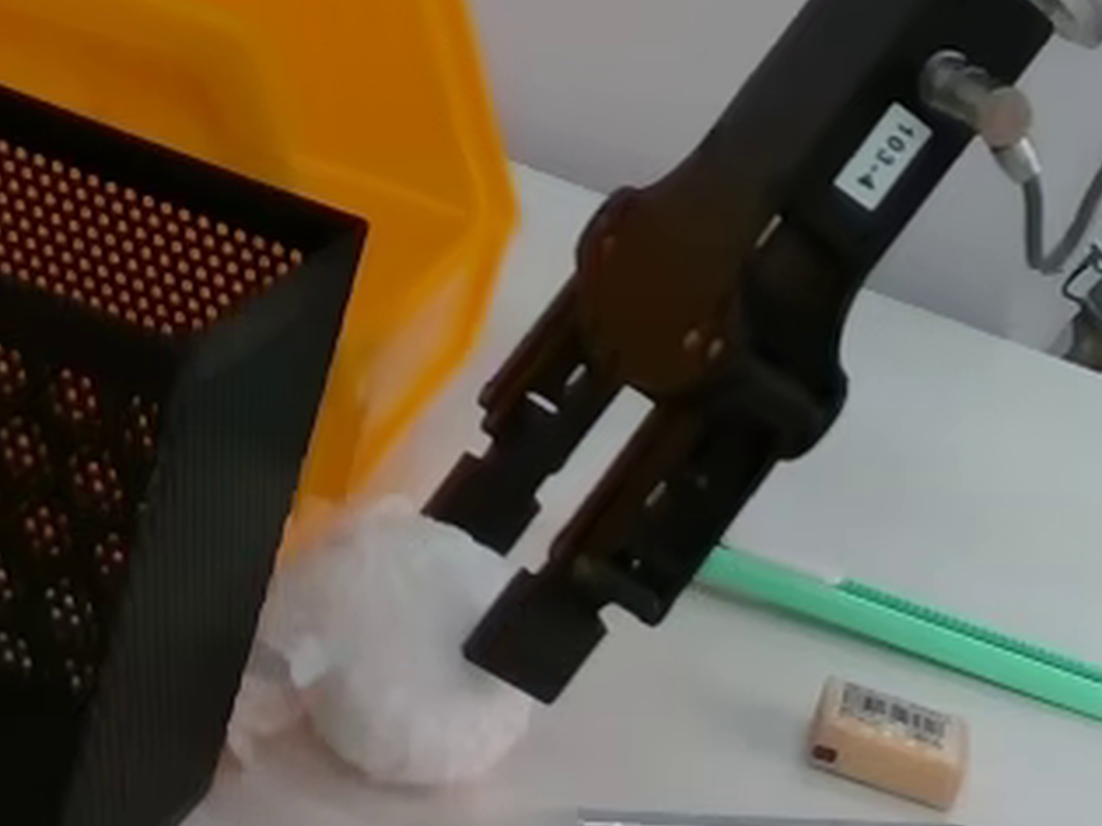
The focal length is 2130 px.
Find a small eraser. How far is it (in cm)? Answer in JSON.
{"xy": [904, 747], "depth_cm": 44.2}
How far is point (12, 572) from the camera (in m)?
0.29
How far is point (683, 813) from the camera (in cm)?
39.4
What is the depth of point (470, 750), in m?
0.39
